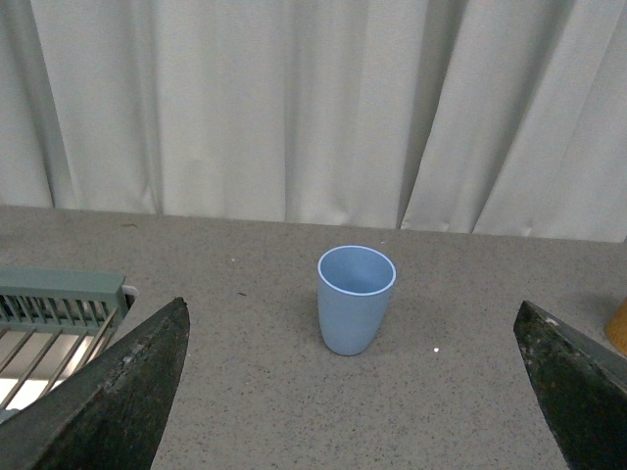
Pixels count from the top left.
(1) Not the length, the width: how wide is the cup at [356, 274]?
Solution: 2.7 inches
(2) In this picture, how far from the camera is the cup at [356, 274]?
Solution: 17.3 inches
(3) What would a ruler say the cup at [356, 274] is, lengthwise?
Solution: 4.6 inches
